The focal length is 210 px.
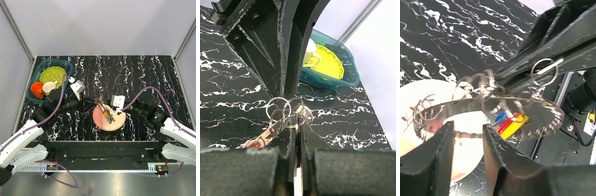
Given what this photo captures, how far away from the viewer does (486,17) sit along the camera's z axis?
60.8 cm

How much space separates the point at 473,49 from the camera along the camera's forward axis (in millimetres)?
533

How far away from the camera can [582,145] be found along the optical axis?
500mm

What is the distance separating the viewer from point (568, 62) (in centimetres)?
14.3

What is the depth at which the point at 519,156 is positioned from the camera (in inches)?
3.37

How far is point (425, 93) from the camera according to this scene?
16.47 inches

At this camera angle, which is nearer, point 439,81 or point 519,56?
point 519,56

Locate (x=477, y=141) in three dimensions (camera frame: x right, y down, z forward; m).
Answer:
(-0.041, 0.084, 0.411)

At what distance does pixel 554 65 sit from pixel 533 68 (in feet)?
0.045

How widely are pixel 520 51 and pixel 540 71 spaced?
0.099 feet

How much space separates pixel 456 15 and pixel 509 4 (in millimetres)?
195

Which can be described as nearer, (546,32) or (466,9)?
(546,32)

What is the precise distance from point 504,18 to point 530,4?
0.471 ft

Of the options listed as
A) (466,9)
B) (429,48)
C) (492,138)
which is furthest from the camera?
(466,9)

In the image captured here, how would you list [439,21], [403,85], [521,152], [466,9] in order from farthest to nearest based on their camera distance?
[466,9] → [439,21] → [403,85] → [521,152]

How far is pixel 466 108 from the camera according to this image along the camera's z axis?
15.8cm

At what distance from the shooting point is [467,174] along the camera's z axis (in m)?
0.371

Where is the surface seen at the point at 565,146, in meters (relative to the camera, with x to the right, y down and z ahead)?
(0.149, 0.109, 0.494)

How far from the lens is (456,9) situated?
1.896ft

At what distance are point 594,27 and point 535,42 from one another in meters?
0.045

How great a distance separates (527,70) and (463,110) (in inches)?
2.15

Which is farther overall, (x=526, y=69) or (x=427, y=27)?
(x=427, y=27)

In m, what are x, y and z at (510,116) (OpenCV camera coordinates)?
(0.009, 0.014, 0.165)
